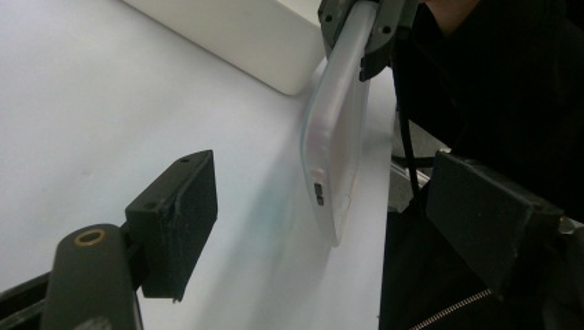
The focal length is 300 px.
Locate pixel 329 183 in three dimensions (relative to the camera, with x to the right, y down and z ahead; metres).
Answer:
(0.015, 0.007, 0.116)

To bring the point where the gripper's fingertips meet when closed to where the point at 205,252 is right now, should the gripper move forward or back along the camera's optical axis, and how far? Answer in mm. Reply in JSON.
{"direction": "forward", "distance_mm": 102}

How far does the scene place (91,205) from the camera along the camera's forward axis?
19.8cm

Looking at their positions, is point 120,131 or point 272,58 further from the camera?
point 272,58

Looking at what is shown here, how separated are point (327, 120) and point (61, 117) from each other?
0.222 m

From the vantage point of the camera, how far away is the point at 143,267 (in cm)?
6.7

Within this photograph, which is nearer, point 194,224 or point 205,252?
point 194,224

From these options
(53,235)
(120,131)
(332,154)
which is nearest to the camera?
(332,154)

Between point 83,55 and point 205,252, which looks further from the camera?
point 83,55

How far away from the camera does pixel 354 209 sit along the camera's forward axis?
297mm

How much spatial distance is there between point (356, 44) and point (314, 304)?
191 mm

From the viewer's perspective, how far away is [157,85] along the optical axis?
0.908 ft

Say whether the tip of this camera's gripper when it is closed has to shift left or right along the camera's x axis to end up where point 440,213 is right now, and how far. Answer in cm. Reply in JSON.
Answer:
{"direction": "right", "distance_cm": 3.8}

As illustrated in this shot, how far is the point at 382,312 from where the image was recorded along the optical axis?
0.826ft

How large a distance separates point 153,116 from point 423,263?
283 mm

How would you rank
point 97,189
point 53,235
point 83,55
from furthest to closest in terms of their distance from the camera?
point 83,55 > point 97,189 > point 53,235

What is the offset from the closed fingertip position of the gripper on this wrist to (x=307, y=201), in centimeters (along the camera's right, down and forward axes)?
(0.5, 3.2, 16.6)

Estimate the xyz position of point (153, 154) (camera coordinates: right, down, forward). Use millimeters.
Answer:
(-110, -8, 237)

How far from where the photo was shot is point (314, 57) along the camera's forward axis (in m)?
0.299

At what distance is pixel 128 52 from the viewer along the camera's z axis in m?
0.283

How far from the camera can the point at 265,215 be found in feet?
0.823

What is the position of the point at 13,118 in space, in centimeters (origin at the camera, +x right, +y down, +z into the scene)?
(-19.5, -3.2, 20.7)

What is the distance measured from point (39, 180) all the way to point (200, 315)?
137 millimetres

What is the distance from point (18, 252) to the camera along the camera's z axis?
0.169 metres

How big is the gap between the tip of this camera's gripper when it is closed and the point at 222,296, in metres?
0.138

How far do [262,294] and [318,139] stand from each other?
0.512 feet

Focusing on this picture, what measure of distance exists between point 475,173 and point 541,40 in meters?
0.232
